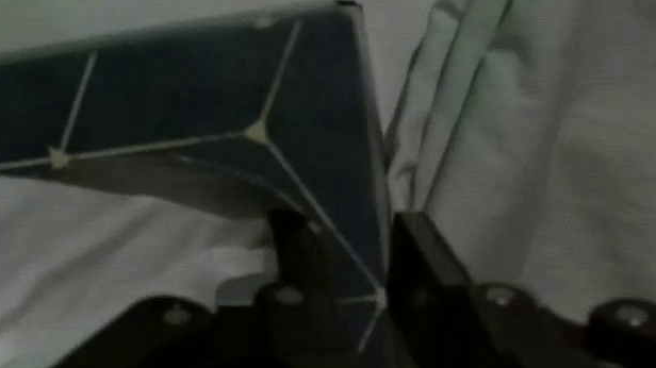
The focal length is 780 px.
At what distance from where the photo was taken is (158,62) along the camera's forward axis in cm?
15.6

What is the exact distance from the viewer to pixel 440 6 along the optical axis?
25.0 centimetres

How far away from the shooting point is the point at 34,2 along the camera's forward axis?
27.6cm

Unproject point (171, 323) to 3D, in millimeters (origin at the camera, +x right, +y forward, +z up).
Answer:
(-24, 116, -21)

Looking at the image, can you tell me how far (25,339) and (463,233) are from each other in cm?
11.6

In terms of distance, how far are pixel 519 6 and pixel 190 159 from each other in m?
0.102

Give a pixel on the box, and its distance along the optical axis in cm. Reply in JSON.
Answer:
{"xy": [176, 101], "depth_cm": 15.8}

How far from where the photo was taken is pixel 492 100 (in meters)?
0.214

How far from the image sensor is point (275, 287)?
133 mm

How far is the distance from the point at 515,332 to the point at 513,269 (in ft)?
0.363

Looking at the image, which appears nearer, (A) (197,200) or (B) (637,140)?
(A) (197,200)

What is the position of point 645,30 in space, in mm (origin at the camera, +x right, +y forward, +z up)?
(92, 250, 46)

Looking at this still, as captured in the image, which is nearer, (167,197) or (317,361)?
(317,361)

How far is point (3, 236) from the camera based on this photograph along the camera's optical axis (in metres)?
0.156

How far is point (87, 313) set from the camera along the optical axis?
0.523 feet

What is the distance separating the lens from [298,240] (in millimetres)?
154

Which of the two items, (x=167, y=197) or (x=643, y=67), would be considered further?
(x=643, y=67)

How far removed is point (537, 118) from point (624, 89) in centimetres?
5.6
